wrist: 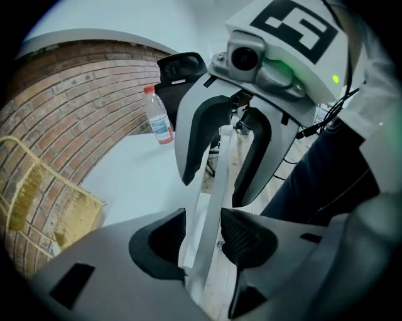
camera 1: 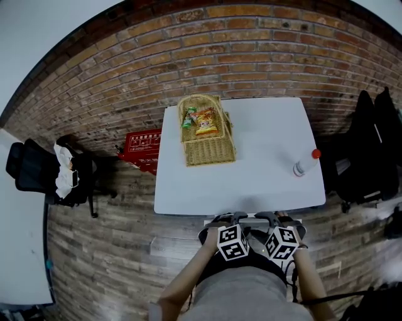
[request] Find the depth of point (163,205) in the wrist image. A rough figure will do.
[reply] 0.21 meters
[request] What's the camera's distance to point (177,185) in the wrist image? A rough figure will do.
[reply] 0.24 meters
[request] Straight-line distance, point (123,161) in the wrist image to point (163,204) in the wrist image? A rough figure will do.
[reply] 0.31 meters
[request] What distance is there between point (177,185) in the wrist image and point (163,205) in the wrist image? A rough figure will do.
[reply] 0.06 meters
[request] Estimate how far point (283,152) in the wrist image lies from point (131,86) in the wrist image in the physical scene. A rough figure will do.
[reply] 0.93 meters
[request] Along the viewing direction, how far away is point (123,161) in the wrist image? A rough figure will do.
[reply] 0.35 meters
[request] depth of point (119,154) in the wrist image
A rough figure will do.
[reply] 0.39 meters
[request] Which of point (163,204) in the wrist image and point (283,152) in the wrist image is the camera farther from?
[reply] Point (163,204) in the wrist image
